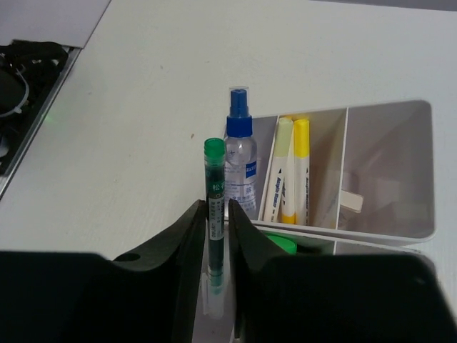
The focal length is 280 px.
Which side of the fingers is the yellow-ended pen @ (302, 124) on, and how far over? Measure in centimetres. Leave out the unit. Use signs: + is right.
+6.4

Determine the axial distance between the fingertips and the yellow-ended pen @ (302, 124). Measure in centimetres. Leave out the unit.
9.1

